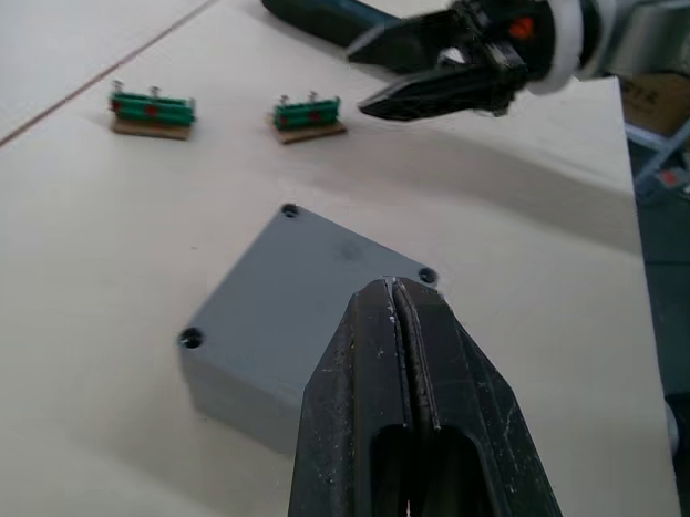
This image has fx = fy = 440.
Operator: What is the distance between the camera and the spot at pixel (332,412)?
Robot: 2.4 in
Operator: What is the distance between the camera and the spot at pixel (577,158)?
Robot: 14.4 in
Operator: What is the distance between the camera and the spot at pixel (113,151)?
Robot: 10.2 in
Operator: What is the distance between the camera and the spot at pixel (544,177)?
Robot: 13.2 in
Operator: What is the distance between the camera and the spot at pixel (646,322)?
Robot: 10.7 in
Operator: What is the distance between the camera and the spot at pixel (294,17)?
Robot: 14.5 in
